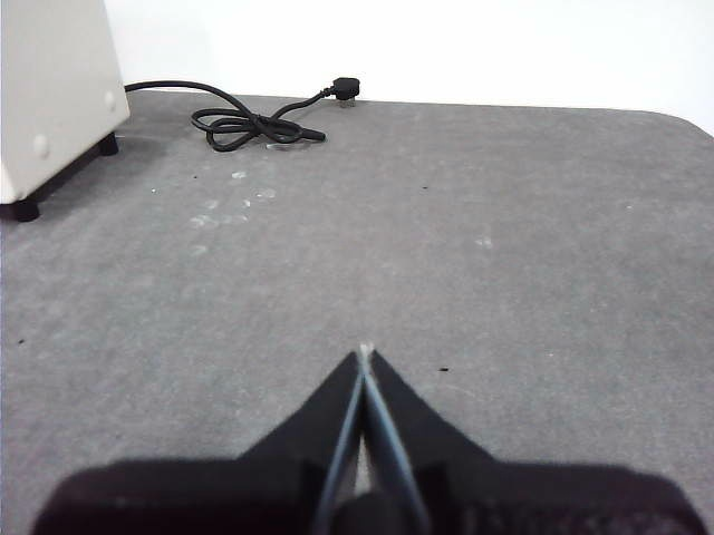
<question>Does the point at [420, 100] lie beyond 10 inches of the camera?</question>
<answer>Yep</answer>
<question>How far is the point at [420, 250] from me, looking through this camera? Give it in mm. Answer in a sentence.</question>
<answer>Along the camera's viewing axis, the point at [420, 250] is 395 millimeters out.</answer>
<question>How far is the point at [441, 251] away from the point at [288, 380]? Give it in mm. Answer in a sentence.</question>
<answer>The segment joining the point at [441, 251] and the point at [288, 380] has a length of 172 millimeters.</answer>
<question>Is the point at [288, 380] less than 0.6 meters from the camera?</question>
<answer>Yep</answer>
